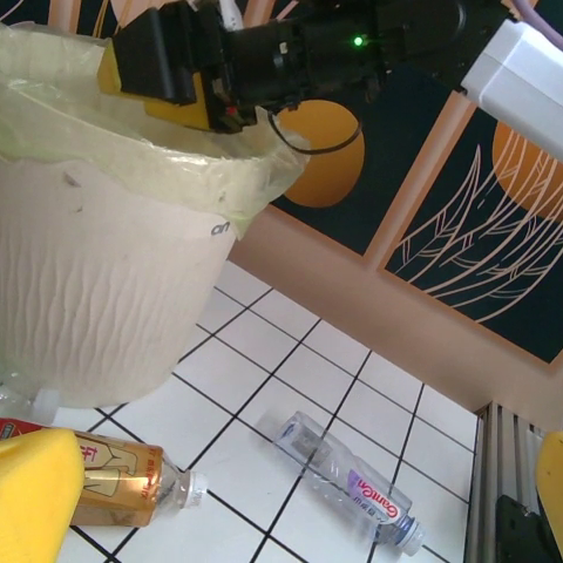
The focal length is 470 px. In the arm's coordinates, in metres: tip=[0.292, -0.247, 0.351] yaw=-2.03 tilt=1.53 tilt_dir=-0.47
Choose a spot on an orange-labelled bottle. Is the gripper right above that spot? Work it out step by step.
Orange-labelled bottle: pixel (117, 475)
Spot straight below the gripper: below the picture
Error right in the picture ~ -0.052 m
Error up in the picture ~ 0.181 m
Picture right, in the arm's axes = (cos(yaw), sin(yaw)) = (cos(-2.03), sin(-2.03)) = (-0.443, -0.896)
Picture up, in the arm's axes = (-sin(yaw), cos(yaw)) = (0.896, -0.443)
Move = error right * picture right + error up * picture up = -0.052 * (-0.443, -0.896) + 0.181 * (0.896, -0.443) = (0.185, -0.034) m
Target = tip + move = (0.292, -0.247) + (0.185, -0.034) = (0.477, -0.281) m
Length of the move = sqrt(0.185**2 + (-0.034)**2) = 0.188 m
Lined up (within 0.02 m)? 0.188 >= 0.02, so no
